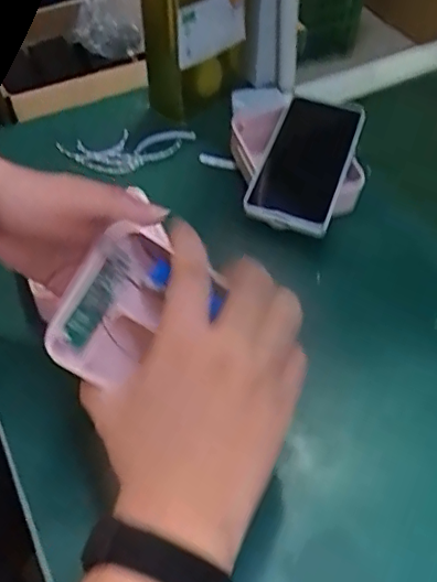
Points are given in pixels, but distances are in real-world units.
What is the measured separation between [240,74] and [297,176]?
152 millimetres

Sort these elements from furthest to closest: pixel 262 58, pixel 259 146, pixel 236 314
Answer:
1. pixel 262 58
2. pixel 259 146
3. pixel 236 314

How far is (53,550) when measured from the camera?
431mm

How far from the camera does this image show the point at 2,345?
0.528 metres

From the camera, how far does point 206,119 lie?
74.0 centimetres

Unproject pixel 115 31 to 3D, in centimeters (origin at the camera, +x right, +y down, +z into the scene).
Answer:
(-26.1, -65.8, 152.1)

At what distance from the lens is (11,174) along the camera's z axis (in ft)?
1.341

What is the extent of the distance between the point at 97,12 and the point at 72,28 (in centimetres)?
9.8

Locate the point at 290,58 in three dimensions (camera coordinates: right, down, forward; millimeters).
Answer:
(84, -269, 702)

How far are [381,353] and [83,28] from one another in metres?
1.338

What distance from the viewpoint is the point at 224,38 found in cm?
66.5

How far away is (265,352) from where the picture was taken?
0.349m

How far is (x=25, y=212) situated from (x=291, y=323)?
186 millimetres

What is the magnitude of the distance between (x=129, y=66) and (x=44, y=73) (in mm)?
240

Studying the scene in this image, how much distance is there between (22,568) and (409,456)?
0.358 m

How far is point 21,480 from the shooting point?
0.459 meters

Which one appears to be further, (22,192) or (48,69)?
(48,69)

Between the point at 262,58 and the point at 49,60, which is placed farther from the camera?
the point at 49,60

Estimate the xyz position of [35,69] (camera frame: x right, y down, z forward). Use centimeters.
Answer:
(-48.5, -58.7, 159.4)

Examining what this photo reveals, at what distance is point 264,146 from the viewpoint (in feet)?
2.016

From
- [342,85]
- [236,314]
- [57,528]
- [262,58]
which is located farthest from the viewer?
[342,85]

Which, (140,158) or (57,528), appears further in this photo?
(140,158)

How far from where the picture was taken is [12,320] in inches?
21.26
